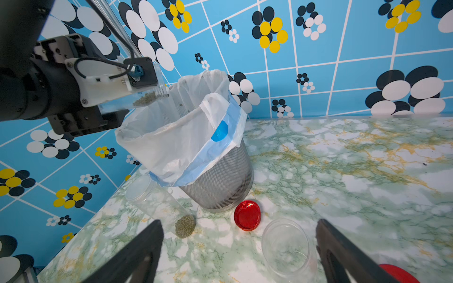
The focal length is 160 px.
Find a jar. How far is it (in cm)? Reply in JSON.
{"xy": [145, 193], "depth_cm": 30.1}
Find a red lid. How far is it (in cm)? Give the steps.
Position in the image: (247, 212)
Edges: (236, 207), (258, 223)
Apparent size = sqrt((258 - 236)^2 + (223 - 207)^2) = 27 px
Real size ≈ 6.5 cm
Depth = focal length * real size / apparent size = 160 * 6.5 / 27 = 38.5 cm
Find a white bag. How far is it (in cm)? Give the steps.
Position in the image: (178, 134)
Edges: (141, 163), (230, 95)
Apparent size = sqrt((230 - 141)^2 + (163 - 95)^2) = 112 px
Real size ≈ 18.4 cm
Depth = focal length * real size / apparent size = 160 * 18.4 / 112 = 26.3 cm
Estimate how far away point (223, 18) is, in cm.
50.4
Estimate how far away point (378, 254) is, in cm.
26.2
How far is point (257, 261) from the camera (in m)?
0.31
